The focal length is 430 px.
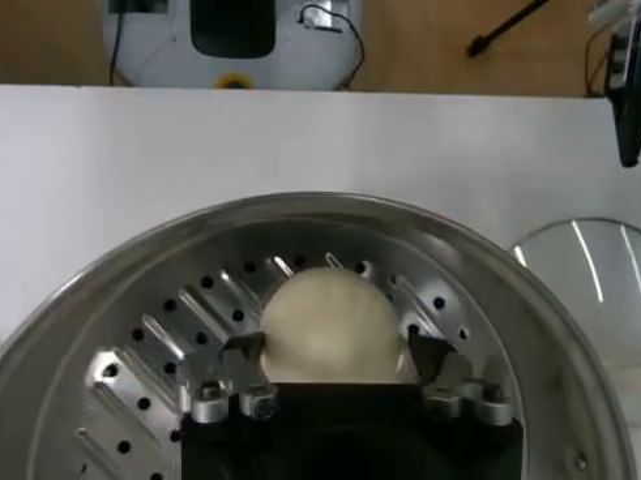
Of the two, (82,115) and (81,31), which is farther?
(81,31)

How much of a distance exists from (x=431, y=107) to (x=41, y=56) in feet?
3.582

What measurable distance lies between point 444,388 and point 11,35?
1339 millimetres

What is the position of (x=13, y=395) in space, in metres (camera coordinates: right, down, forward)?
(-0.128, 0.065, 0.175)

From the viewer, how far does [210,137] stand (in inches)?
14.81

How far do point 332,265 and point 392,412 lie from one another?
0.118 meters

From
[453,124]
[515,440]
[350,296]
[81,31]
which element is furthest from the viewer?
[81,31]

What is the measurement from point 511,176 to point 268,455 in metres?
0.389

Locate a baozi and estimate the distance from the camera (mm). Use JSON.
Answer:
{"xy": [329, 326], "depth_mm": 226}

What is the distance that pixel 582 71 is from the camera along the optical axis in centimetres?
134.1

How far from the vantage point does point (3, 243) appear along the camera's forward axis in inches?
13.55

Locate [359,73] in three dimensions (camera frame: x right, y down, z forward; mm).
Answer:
(111, -472, 1214)

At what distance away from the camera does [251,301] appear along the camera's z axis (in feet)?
0.863

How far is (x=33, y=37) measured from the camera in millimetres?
1063

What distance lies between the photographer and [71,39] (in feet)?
3.536

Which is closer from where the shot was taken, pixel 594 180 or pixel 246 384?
pixel 246 384

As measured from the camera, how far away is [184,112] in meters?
0.373

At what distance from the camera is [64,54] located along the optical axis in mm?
1074
